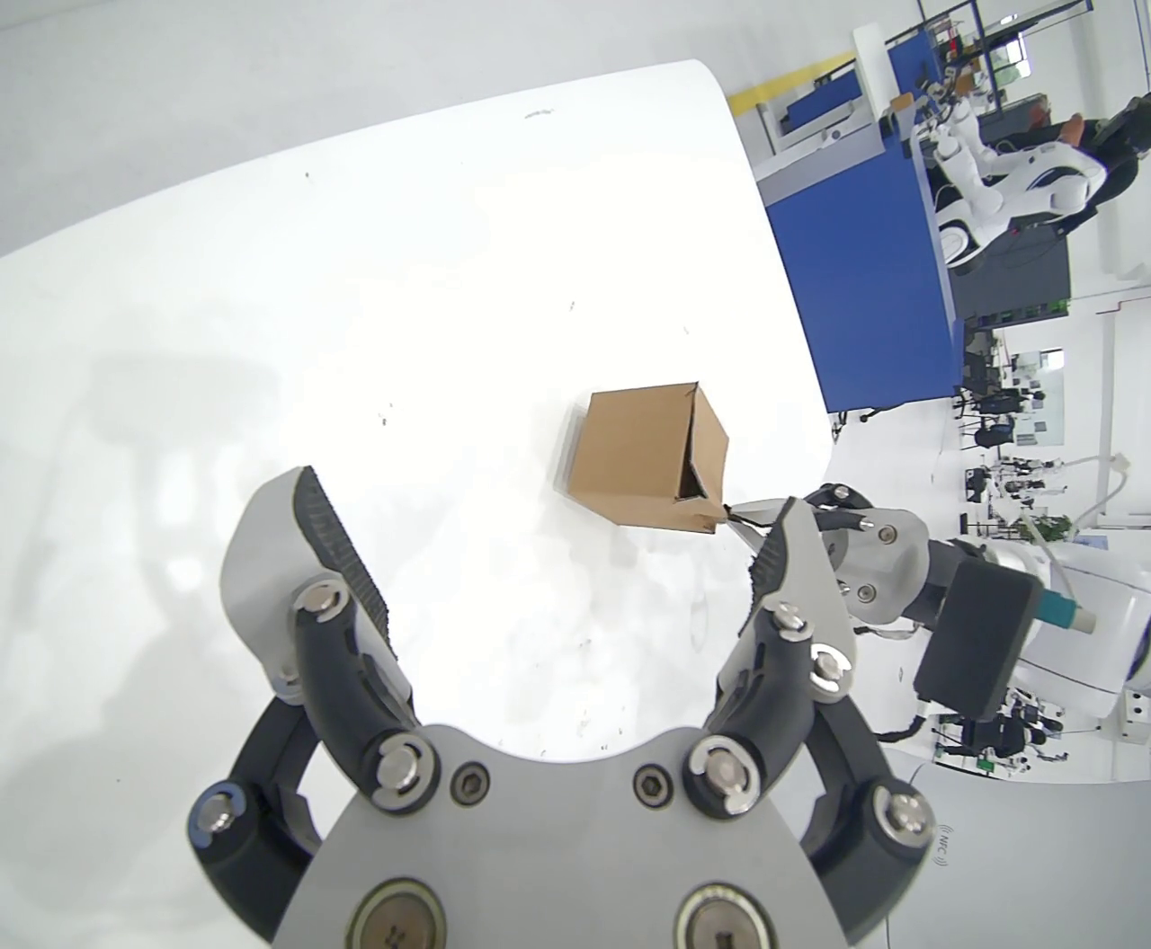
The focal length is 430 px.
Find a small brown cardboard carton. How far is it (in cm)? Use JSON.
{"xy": [649, 459], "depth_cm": 28.1}
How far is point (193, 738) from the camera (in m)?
0.177
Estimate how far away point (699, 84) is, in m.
0.475
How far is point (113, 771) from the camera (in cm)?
15.8
